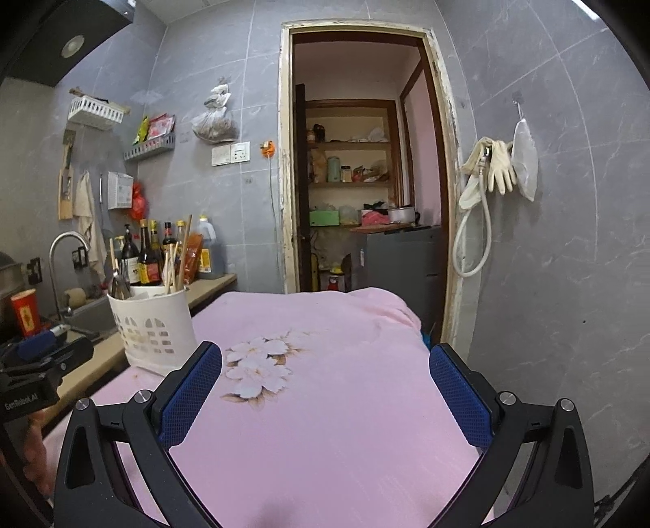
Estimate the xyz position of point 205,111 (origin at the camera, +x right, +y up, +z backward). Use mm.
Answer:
(-520, 710, -854)

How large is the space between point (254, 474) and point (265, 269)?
87.2cm

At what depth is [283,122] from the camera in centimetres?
87.9

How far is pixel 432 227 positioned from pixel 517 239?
2.213 feet

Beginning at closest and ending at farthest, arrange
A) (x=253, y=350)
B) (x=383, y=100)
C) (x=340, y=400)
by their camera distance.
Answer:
(x=340, y=400)
(x=253, y=350)
(x=383, y=100)

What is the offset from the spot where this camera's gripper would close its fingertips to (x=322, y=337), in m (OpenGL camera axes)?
(-0.001, -0.081, -0.304)

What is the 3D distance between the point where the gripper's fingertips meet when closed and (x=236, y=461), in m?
0.170

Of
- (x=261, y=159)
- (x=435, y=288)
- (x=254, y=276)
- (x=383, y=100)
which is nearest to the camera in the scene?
(x=261, y=159)

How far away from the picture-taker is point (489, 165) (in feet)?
2.320

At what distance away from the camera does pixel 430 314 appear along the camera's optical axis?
1392 millimetres

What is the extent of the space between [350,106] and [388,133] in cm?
43.3

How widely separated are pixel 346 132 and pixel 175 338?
2316 millimetres

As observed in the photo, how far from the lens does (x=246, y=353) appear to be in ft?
1.243

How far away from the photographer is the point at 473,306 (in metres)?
0.975

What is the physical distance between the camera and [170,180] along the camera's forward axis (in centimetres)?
92.2

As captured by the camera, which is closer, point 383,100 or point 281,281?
point 281,281

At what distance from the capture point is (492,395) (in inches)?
2.49

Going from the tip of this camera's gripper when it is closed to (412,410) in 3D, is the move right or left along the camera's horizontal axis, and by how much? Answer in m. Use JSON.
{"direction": "right", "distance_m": 0.098}

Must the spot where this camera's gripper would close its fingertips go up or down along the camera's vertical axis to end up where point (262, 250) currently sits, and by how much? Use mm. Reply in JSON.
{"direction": "up", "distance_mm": 120}

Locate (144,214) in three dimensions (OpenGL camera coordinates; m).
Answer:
(-0.829, 0.263, -0.923)

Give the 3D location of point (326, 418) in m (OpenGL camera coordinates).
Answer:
(0.004, -0.161, -0.240)

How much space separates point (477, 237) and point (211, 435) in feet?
3.617

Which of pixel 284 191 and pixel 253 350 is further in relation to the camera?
pixel 284 191

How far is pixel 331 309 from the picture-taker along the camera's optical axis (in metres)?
0.555

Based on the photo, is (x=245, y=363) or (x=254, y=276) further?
(x=254, y=276)

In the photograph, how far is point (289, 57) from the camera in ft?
2.671

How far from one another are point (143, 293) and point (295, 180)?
2.550 feet
